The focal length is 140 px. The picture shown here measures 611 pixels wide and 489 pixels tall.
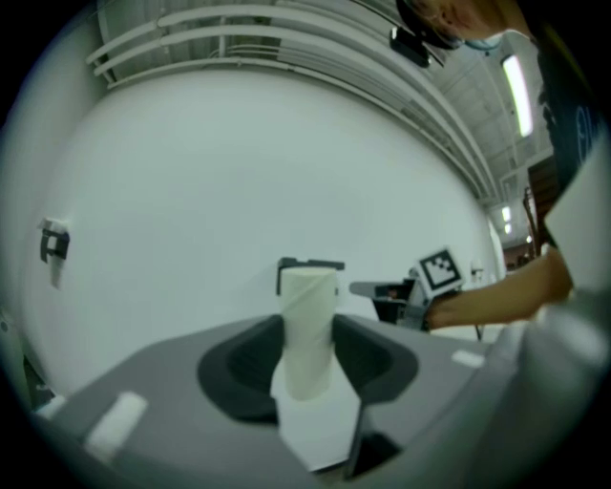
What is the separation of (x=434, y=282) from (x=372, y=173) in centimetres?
67.3

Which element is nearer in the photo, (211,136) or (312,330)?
(312,330)

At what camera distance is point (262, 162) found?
481 mm

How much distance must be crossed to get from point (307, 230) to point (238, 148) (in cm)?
42.1

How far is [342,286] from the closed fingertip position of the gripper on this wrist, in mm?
379

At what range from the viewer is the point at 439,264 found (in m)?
0.170

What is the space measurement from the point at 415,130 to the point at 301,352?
2143mm

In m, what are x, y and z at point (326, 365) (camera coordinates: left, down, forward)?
(-0.016, 0.102, 0.098)

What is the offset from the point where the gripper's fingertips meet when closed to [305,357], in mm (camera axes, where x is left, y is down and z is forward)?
(9, 37, -14)

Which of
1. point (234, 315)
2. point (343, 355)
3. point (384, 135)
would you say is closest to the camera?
point (343, 355)

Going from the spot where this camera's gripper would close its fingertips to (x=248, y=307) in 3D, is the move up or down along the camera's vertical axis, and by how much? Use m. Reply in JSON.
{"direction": "down", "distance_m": 0.123}

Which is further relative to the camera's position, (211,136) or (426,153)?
(426,153)

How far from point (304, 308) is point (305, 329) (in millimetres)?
16

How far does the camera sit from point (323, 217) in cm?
50.2

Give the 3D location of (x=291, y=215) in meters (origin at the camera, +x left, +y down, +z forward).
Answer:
(0.050, -0.092, 0.467)

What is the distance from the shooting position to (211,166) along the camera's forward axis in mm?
418

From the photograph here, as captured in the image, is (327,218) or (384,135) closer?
(327,218)

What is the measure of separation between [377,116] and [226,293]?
1.606 metres

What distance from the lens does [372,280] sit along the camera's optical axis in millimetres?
506

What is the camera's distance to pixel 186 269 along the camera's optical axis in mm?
331

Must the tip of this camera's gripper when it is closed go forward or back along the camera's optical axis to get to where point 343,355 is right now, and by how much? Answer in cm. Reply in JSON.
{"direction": "back", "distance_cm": 2.1}

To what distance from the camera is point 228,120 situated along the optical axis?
1.592ft

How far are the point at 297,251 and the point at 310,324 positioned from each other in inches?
13.86

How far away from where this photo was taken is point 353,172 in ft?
2.025

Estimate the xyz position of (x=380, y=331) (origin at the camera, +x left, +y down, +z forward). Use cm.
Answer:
(-4.2, 5.1, 7.0)

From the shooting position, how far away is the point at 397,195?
690 millimetres

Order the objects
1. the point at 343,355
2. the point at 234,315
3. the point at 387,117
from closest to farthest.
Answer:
the point at 343,355
the point at 234,315
the point at 387,117
